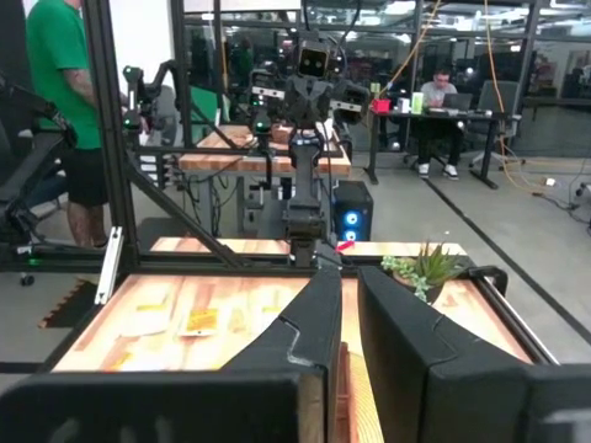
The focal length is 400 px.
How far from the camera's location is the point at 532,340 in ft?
2.044

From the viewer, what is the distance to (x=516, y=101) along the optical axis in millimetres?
3944

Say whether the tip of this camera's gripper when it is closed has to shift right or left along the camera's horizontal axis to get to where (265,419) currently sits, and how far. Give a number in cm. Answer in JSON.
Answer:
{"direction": "left", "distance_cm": 2.0}

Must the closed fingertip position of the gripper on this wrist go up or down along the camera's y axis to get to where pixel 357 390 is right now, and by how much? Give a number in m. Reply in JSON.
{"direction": "down", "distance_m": 0.216}

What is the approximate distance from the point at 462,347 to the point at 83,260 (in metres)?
0.924

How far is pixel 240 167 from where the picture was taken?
1.480m

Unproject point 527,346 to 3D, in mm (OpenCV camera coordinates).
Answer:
(374, 201, 619)

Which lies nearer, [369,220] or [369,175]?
[369,220]

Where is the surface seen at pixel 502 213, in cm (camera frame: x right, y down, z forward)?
(176.2, -6.8, 328.4)

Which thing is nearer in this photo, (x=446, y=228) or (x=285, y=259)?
(x=285, y=259)

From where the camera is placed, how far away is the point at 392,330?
7.6 cm

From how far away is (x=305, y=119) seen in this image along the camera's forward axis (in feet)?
1.961

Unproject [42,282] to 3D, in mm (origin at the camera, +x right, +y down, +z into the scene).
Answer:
(-1394, 337, 2275)

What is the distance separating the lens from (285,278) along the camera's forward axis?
827 millimetres

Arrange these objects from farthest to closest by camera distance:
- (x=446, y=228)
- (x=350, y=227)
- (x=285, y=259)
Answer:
(x=446, y=228)
(x=350, y=227)
(x=285, y=259)

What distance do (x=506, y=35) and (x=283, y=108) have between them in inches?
169.67

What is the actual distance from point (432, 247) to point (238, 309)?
0.373 m

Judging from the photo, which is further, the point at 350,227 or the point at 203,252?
the point at 350,227

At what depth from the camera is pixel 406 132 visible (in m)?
4.341

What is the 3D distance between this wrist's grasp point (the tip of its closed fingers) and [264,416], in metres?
0.076

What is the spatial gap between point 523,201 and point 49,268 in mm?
3782

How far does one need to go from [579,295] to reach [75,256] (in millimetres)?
2413

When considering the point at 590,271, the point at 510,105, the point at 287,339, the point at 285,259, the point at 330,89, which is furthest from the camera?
the point at 510,105

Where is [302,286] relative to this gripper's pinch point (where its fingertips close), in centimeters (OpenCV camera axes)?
(-0.2, 11.1, 69.4)

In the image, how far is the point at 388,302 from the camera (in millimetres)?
82

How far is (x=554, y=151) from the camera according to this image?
4.225 meters

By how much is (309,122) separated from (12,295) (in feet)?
7.252
